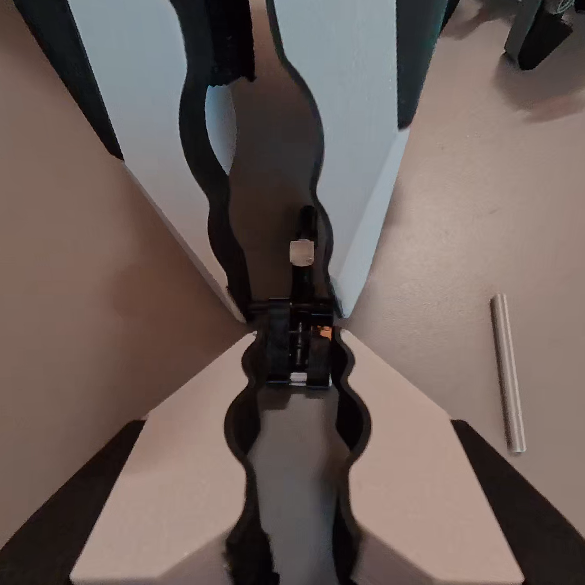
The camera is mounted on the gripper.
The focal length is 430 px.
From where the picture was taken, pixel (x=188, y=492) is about 7.0 centimetres away.
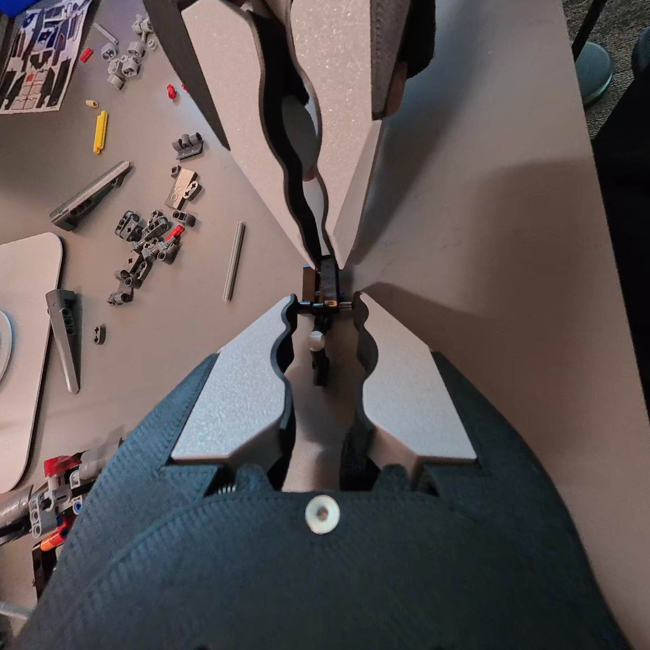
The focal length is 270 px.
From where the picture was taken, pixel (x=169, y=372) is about 19.0 centimetres away.
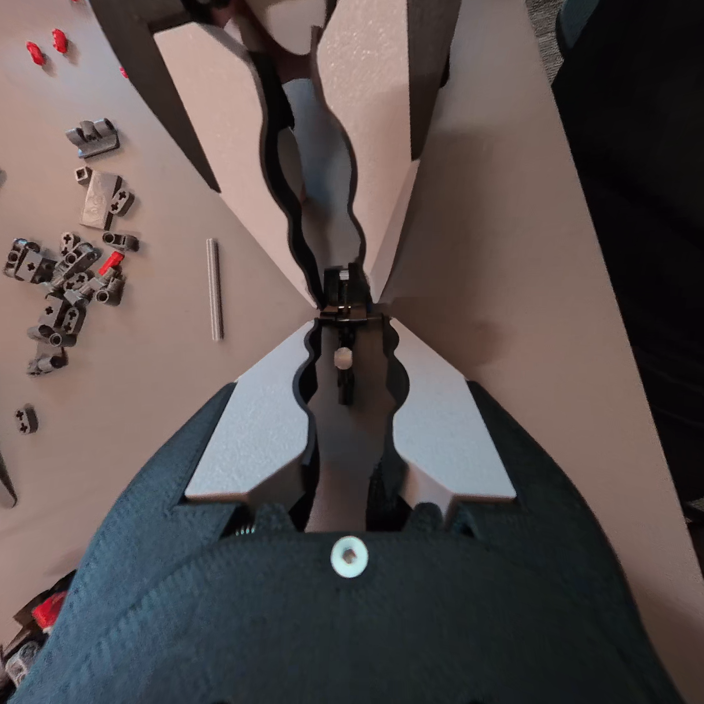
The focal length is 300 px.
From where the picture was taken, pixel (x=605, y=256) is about 18.4 centimetres away.
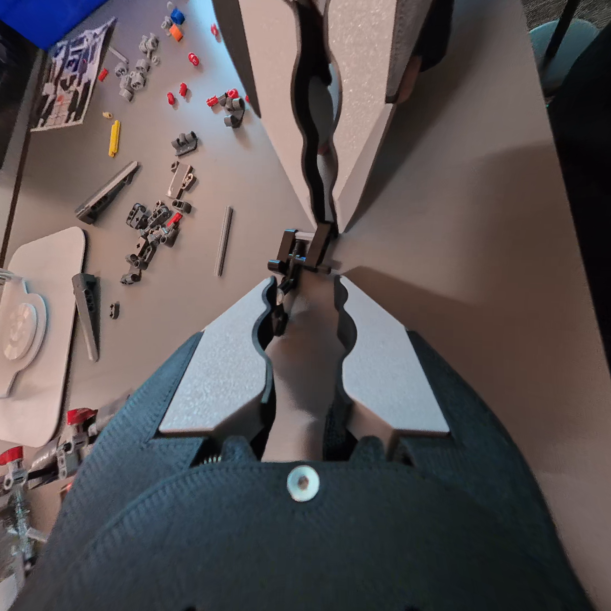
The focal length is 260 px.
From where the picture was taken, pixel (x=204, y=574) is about 3.9 centimetres away.
